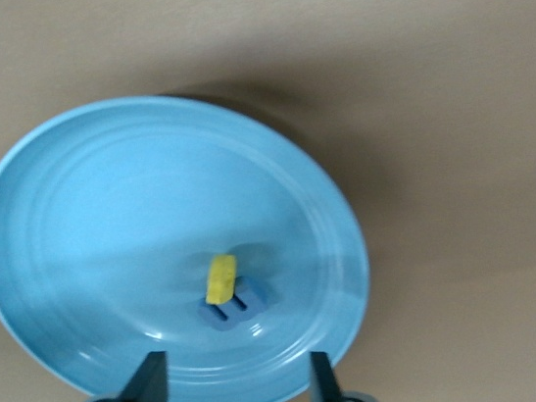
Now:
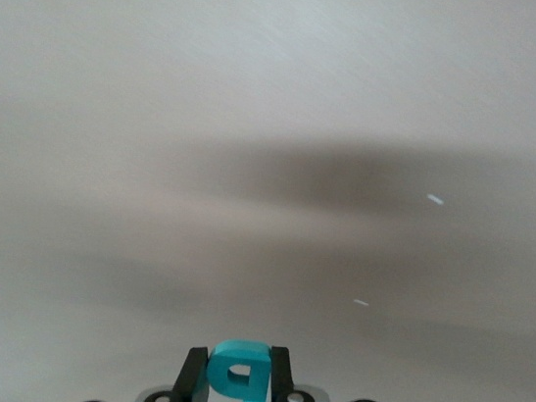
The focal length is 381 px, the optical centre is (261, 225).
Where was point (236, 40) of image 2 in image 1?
out of view
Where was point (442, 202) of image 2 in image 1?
out of view
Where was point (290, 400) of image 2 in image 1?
on the gripper
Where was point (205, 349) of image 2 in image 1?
on the gripper
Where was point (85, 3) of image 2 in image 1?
out of view
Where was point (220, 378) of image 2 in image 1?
moved
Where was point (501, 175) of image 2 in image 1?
out of view
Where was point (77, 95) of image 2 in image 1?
out of view
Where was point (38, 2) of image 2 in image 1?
out of view
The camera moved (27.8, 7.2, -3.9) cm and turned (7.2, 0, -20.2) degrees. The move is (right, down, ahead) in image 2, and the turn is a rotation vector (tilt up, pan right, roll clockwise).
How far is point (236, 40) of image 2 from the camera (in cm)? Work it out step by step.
Same point in image 1: out of view, so can't triangulate
Estimated depth ≈ 18.1 cm
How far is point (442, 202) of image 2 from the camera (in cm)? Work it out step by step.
Same point in image 1: out of view, so can't triangulate
Estimated depth ≈ 18.9 cm
